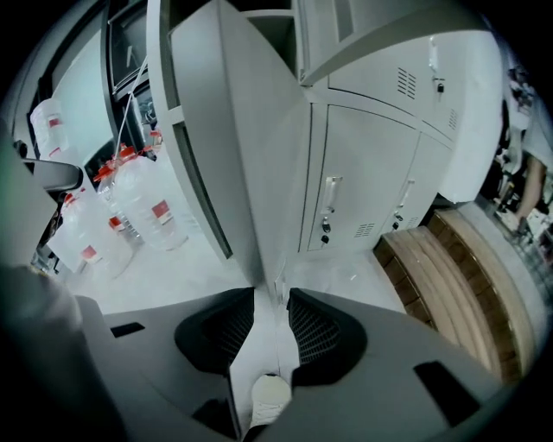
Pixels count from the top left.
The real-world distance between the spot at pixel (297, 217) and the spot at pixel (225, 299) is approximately 29 centimeters.
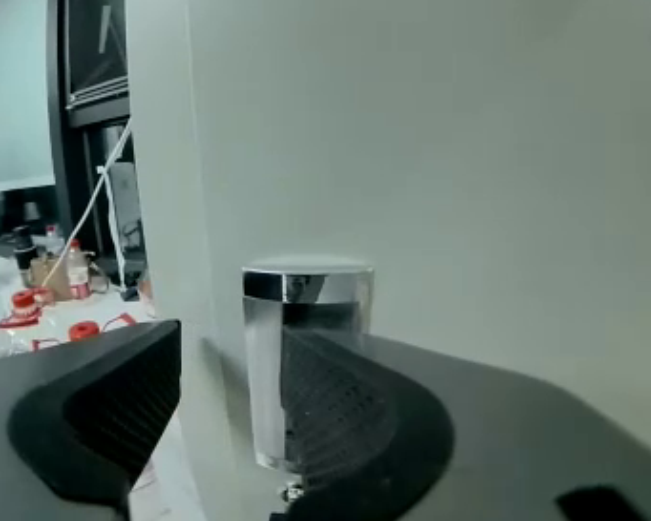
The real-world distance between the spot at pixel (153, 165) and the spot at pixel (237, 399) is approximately 11 centimeters.
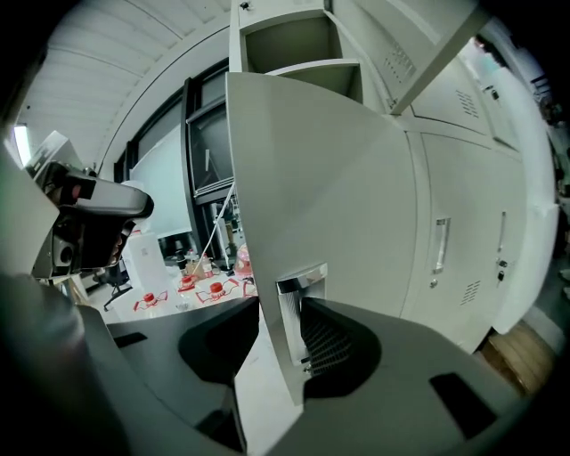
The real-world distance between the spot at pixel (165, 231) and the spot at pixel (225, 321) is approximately 201 centimeters.
